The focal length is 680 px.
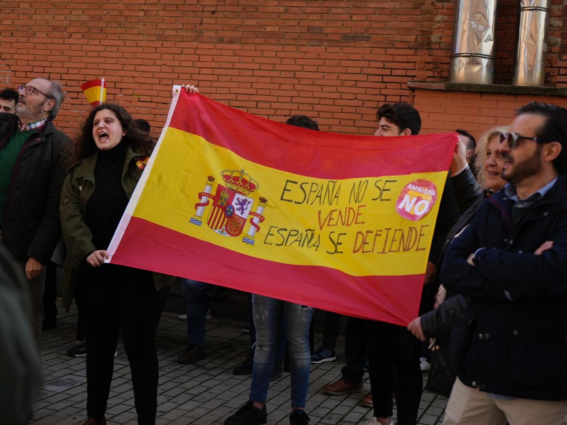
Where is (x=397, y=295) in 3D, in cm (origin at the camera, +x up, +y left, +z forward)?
(-48, -67, 395)

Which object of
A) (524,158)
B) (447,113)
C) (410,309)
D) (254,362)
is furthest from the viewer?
(447,113)

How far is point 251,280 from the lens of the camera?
430 centimetres

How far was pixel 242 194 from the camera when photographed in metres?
4.55

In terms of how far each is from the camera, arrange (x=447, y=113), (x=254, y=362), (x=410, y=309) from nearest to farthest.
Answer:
(x=410, y=309), (x=254, y=362), (x=447, y=113)

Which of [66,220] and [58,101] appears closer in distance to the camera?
[66,220]

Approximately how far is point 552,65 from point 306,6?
2977 mm

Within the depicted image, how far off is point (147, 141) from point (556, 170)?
2748 mm

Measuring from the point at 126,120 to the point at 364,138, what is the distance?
1.59 m

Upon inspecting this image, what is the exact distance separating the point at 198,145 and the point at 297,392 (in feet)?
6.07

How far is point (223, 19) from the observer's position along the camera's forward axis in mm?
8624

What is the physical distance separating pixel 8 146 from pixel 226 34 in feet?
14.0

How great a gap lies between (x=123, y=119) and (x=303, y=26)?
4.31 meters

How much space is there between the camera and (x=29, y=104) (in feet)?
16.3

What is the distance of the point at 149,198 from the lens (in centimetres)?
444

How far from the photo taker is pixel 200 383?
19.1 feet

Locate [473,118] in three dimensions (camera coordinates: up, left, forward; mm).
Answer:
(1020, -2057, 7290)

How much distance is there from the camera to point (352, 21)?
26.8 ft

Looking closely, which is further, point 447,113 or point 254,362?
point 447,113

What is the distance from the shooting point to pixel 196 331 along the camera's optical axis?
257 inches

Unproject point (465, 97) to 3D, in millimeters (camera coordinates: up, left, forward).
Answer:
(1251, -1967, 7311)

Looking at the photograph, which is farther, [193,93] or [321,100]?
[321,100]

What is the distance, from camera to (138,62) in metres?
8.96
